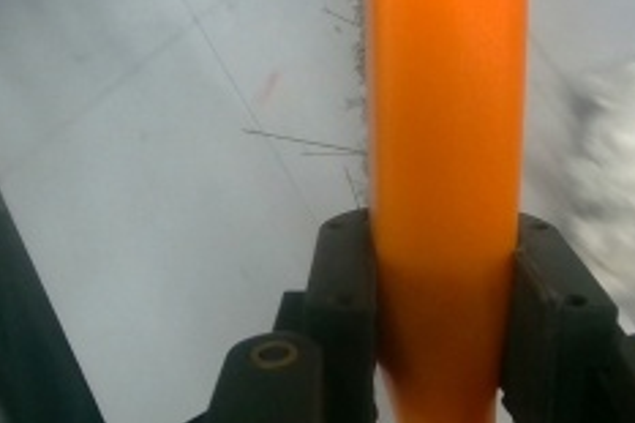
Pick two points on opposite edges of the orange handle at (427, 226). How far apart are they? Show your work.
True span ≈ 2.2 cm
Edge pixels: (374, 226), (516, 226)
Apparent span = 516 - 374 = 142 px
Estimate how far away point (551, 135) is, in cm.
18.3
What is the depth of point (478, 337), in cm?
9.1
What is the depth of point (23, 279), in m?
0.298
